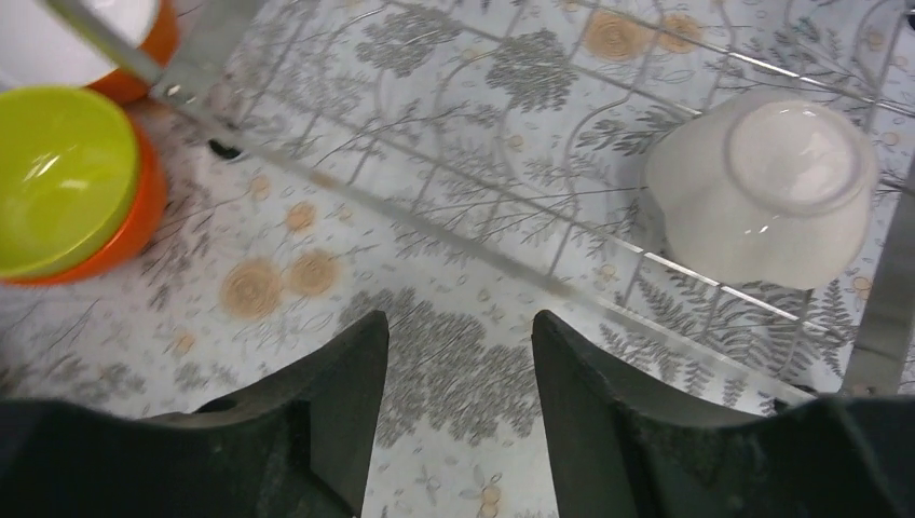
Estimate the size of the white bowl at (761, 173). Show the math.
Real span ≈ 8.2 cm
Opposite edges: (753, 279), (768, 91)
Span in the image = √((768 − 753)² + (279 − 91)²) = 189 px
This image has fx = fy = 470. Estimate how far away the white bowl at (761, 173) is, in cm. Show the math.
Distance from the camera = focal length × real span / span in the image = 470 × 8.2 / 189 = 20.4 cm
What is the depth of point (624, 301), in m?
0.270
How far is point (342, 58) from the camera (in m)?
0.324
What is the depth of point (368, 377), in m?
0.114
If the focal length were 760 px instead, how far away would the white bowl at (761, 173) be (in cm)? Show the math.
Distance from the camera = focal length × real span / span in the image = 760 × 8.2 / 189 = 33.0 cm
